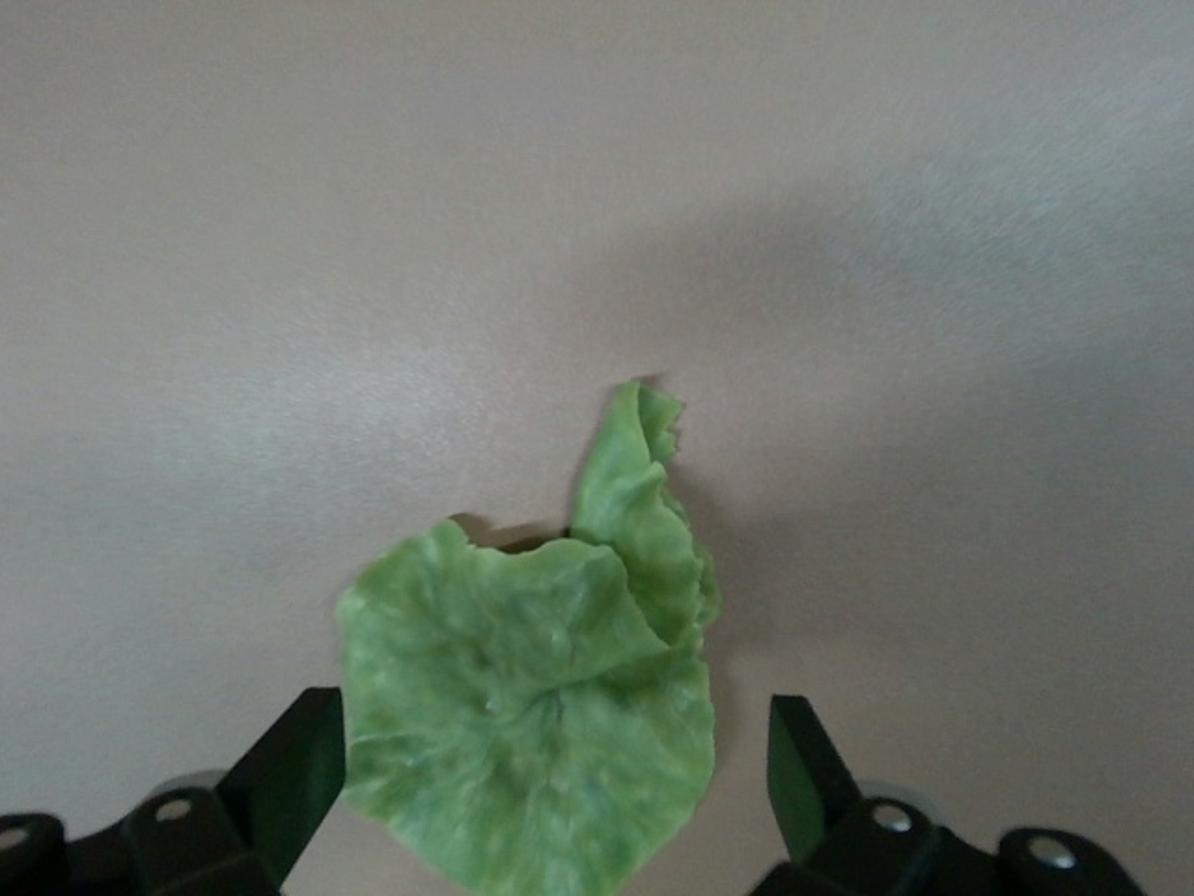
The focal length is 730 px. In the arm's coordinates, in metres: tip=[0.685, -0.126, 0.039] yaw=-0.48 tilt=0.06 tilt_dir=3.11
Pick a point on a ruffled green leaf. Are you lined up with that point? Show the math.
Ruffled green leaf: pixel (543, 693)
Going straight down, the gripper lands at: (567, 685)
Offset right in the image ≈ -0.008 m
Offset up in the image ≈ -0.005 m
Image right, in the arm's axes = (cos(yaw), sin(yaw)) = (cos(-0.48), sin(-0.48)) = (0.887, -0.462)
Image up, in the arm's axes = (-sin(yaw), cos(yaw)) = (0.462, 0.887)
Move = offset right × image right + offset up × image up = -0.008 × (0.887, -0.462) + (-0.005) × (0.462, 0.887) = (-0.009, -0.001) m
Goal = tip + move = (0.685, -0.126) + (-0.009, -0.001) = (0.676, -0.127) m
Length of the move = √((-0.009)² + (-0.001)²) = 0.009 m
Lined up (within 0.02 m)? 0.009 < 0.02, so yes
